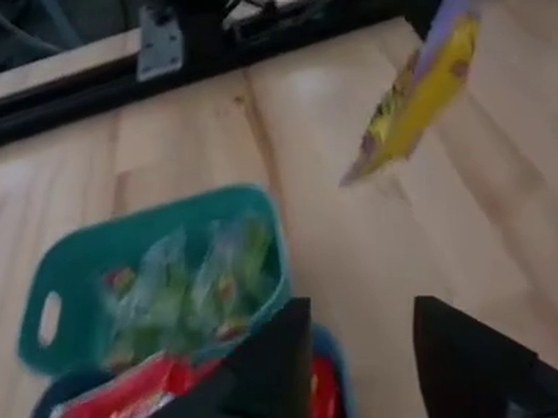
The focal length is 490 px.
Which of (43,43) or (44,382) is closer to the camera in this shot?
(44,382)

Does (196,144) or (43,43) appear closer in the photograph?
(196,144)

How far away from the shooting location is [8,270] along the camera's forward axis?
1.349 ft

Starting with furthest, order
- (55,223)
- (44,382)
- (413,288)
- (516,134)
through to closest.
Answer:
(55,223) → (516,134) → (44,382) → (413,288)

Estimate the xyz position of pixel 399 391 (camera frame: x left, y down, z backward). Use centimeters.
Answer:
(-6.5, 9.9, -25.7)

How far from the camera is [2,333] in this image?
36.5 centimetres

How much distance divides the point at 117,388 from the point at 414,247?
0.644 ft

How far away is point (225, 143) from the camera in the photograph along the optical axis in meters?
0.452

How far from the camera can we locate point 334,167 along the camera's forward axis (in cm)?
39.4

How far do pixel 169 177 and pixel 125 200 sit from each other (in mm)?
42

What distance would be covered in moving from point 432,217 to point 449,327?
0.260 metres

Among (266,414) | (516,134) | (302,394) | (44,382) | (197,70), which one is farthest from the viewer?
(197,70)

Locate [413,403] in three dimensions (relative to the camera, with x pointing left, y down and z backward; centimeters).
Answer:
(-7.1, 10.3, -25.1)

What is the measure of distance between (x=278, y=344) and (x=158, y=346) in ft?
0.736

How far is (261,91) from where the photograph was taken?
49.7cm

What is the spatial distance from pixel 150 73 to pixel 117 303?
310mm

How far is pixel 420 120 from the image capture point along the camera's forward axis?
0.184m

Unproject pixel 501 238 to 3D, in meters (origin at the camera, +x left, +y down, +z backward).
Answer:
(-0.143, 0.019, -0.306)

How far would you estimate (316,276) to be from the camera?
32.5cm

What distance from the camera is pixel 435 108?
0.182 meters

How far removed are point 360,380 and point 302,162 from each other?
0.195m

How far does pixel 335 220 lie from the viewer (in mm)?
355

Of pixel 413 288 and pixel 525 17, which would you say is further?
pixel 525 17
